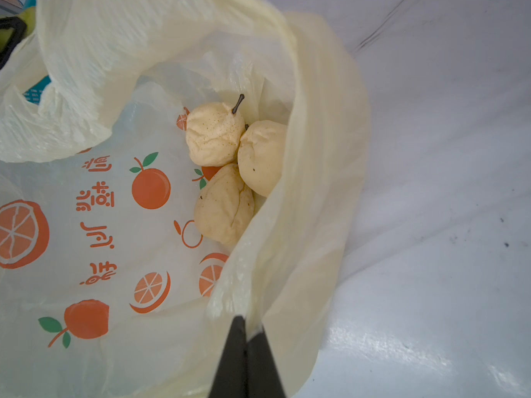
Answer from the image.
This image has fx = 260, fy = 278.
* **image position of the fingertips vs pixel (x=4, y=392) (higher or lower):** Higher.
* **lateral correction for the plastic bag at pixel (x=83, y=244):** Left.
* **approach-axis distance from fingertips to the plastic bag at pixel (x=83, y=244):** 125 millimeters.
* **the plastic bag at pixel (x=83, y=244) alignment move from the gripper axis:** Left by 150 millimeters and down by 63 millimeters.
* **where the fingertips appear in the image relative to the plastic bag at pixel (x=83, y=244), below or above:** Below.
